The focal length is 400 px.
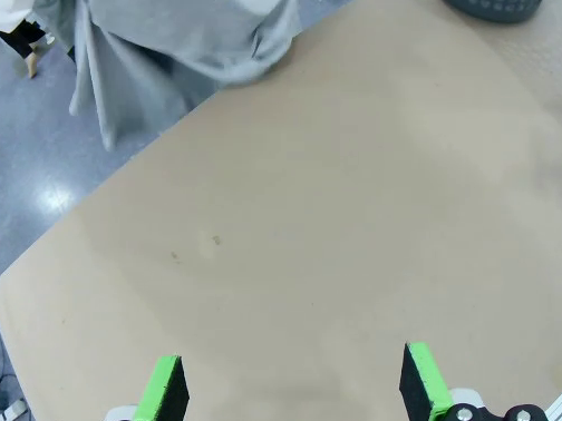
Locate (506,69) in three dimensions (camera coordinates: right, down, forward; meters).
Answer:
(0.320, -0.199, 0.484)

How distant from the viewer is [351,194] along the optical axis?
0.468 m

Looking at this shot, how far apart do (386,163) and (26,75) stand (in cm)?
240.1

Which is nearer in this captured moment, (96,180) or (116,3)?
(116,3)

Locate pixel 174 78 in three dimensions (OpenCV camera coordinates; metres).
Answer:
(-0.160, -0.204, 0.582)

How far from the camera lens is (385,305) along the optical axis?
1.374 ft

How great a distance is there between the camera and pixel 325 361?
1.347 ft

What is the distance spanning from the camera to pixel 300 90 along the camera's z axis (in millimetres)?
532

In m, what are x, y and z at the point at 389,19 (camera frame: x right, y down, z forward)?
(0.167, -0.288, 0.549)

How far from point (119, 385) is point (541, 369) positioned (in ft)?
1.640

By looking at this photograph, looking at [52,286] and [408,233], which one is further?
[52,286]

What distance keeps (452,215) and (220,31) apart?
365mm

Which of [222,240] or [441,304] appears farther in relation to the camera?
[222,240]

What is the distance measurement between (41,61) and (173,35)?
2123mm

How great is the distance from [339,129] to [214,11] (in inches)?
8.53

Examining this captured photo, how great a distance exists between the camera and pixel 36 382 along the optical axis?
18.15 inches

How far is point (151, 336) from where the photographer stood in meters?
0.455

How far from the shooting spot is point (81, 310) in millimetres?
485

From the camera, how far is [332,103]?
0.516 m

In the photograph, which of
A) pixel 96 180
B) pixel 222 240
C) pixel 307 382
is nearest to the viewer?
pixel 307 382

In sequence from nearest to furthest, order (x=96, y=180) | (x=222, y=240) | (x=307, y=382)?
(x=307, y=382) < (x=222, y=240) < (x=96, y=180)

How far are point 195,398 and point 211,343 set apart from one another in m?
0.068

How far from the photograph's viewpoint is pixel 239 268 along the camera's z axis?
1.522ft
